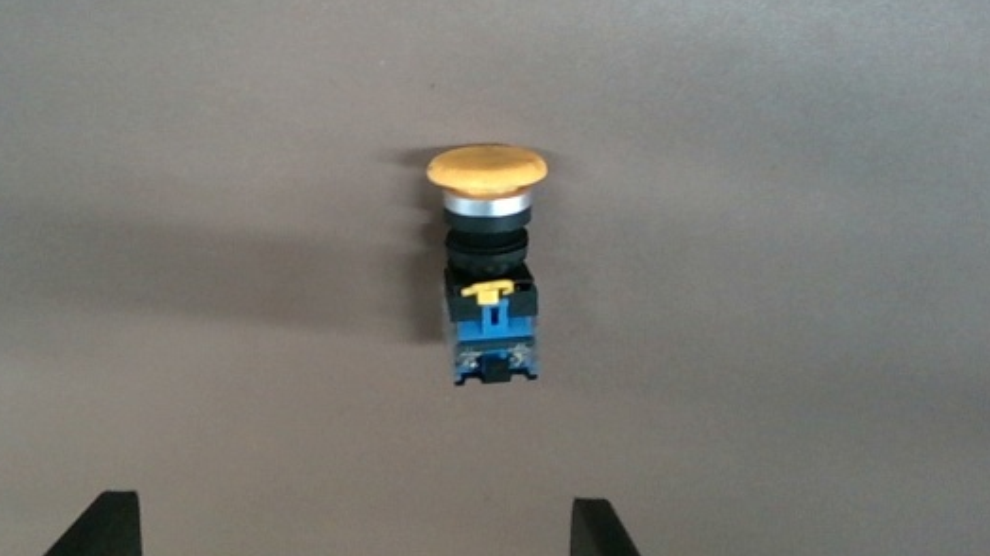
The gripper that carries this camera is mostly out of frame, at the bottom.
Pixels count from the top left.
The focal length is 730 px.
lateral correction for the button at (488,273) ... right
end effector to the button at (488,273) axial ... 3.2 inches
